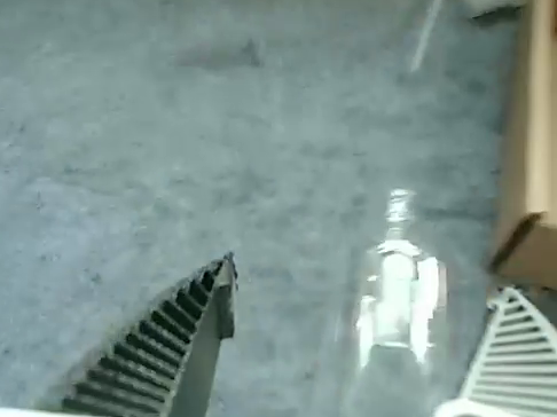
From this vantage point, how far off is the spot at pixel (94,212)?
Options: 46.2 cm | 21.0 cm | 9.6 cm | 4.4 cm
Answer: 21.0 cm
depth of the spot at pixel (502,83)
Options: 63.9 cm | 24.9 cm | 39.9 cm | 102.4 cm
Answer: 24.9 cm
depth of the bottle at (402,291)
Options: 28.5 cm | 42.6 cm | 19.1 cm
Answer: 19.1 cm
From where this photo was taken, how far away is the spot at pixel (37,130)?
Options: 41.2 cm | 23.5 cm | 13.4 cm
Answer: 23.5 cm
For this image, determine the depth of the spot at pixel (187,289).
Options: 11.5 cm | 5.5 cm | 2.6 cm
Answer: 11.5 cm
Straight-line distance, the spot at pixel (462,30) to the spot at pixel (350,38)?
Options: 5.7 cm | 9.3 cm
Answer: 5.7 cm
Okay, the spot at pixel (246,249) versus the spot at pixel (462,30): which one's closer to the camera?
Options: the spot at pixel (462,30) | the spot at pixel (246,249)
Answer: the spot at pixel (246,249)
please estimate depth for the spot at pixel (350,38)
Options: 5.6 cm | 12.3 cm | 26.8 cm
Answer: 26.8 cm
